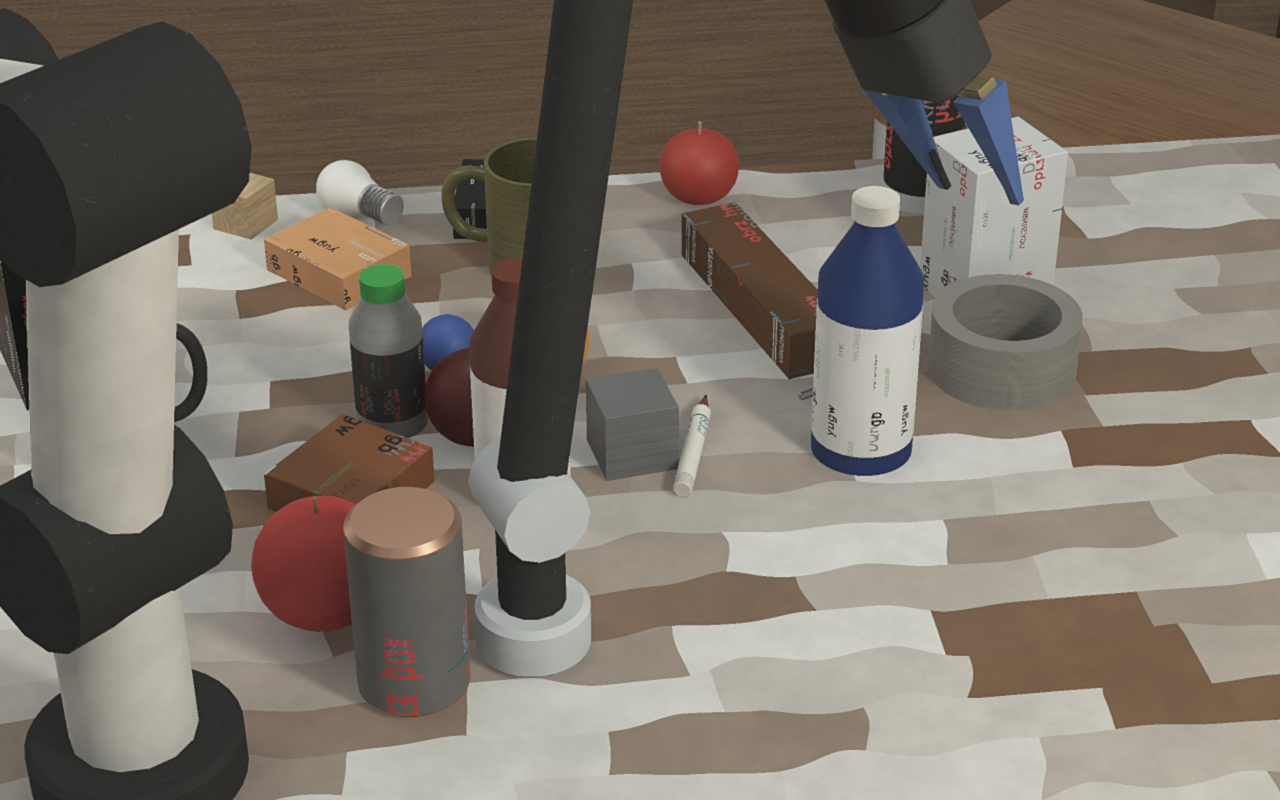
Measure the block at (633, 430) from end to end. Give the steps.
Physical span ~ 6.8 cm
Edge pixels: (625, 373), (640, 474)
Span in the image = sqrt((640 - 625)**2 + (474 - 373)**2) = 102 px
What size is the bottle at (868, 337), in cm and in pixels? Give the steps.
Physical span ~ 19.8 cm
Edge pixels: (861, 475), (876, 186)
Span in the image = sqrt((876 - 861)**2 + (475 - 186)**2) = 289 px
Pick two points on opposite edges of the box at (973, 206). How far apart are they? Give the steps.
Physical span ~ 9.7 cm
Edge pixels: (925, 203), (1060, 213)
Span in the image = sqrt((1060 - 925)**2 + (213 - 203)**2) = 135 px
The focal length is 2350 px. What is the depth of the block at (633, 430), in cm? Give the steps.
Depth = focal length * physical span / span in the image = 2350 * 6.8 / 102 = 156.7 cm
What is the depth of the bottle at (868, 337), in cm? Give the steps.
Depth = focal length * physical span / span in the image = 2350 * 19.8 / 289 = 161.0 cm
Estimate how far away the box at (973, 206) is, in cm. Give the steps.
Depth = focal length * physical span / span in the image = 2350 * 9.7 / 135 = 168.9 cm
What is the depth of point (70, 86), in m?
1.020
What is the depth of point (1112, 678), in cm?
138.2
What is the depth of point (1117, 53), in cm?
264.1
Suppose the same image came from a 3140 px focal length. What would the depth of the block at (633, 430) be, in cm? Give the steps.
Depth = focal length * physical span / span in the image = 3140 * 6.8 / 102 = 209.3 cm
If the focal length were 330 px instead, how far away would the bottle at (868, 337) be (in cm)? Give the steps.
Depth = focal length * physical span / span in the image = 330 * 19.8 / 289 = 22.6 cm
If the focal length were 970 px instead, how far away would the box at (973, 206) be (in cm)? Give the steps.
Depth = focal length * physical span / span in the image = 970 * 9.7 / 135 = 69.7 cm
